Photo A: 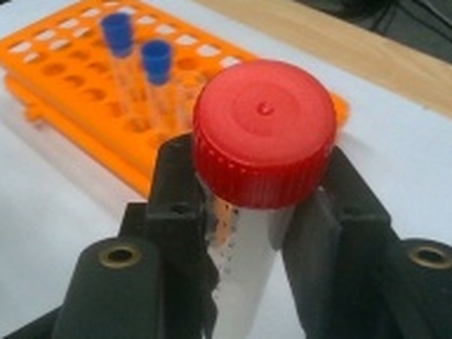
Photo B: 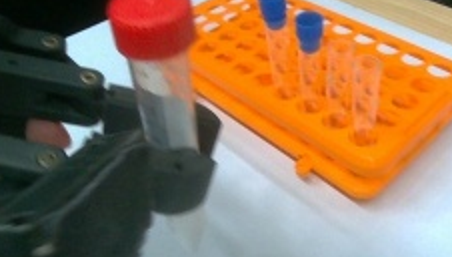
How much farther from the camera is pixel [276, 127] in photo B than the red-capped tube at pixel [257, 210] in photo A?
9 inches
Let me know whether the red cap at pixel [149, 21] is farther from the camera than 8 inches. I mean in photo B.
no
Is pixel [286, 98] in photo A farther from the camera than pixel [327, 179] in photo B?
no
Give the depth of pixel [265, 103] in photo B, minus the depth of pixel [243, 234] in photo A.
9 inches
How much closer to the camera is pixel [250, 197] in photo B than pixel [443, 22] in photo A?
54 inches
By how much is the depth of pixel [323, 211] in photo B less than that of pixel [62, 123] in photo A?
3 inches
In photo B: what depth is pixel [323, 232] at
11 inches
